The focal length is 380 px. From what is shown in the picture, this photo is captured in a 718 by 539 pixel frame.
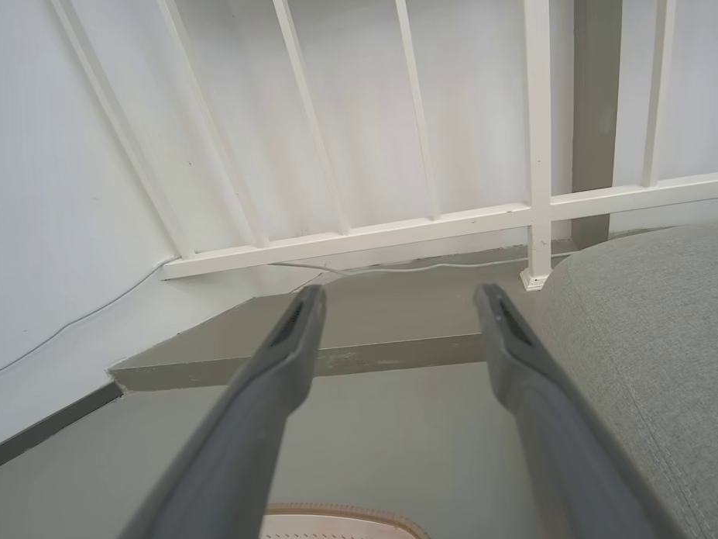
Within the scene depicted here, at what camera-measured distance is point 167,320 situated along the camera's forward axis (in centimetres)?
97.0

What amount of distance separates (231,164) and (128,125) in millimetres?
231

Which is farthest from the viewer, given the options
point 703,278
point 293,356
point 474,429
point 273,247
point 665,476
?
point 273,247

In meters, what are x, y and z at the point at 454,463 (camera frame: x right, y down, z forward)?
(0.147, 0.300, 0.577)

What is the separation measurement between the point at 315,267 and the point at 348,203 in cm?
20.1

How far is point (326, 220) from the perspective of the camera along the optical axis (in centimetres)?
104.8

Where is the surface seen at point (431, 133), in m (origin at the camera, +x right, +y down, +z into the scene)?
(0.175, -0.330, 0.906)

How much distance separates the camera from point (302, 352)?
0.087 m

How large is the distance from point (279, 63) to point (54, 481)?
0.998 metres

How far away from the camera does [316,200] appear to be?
1025 mm

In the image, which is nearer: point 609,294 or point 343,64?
point 609,294

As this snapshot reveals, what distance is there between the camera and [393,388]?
740 millimetres

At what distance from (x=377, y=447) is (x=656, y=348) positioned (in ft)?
1.588

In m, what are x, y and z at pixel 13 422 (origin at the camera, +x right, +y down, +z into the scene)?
(-0.755, 0.334, 0.839)

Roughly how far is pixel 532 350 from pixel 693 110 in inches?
38.98

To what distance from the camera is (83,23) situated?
0.717m

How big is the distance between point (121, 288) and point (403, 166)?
726 millimetres

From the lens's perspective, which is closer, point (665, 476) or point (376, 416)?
point (665, 476)

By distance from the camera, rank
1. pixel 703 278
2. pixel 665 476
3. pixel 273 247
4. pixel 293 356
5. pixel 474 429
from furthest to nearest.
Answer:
1. pixel 273 247
2. pixel 474 429
3. pixel 703 278
4. pixel 665 476
5. pixel 293 356

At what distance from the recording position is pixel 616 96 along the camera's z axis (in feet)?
2.432

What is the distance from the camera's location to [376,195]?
1008 mm

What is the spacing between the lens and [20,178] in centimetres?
73.6
